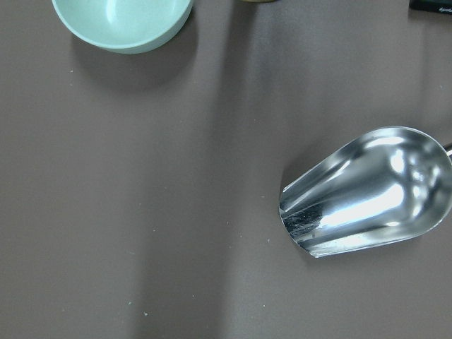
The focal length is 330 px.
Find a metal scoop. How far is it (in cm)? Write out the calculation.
Location: (371, 191)
Edges: (356, 138), (379, 246)
Size in pixels = sqrt((379 - 356)**2 + (246 - 138)**2) = 110 px
Actual size ~ 9.9 cm
Depth = focal length * actual size / size in pixels = 330 * 9.9 / 110 = 29.7 cm
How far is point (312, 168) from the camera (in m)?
0.306
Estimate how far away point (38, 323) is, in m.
0.332
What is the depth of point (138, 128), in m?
0.335
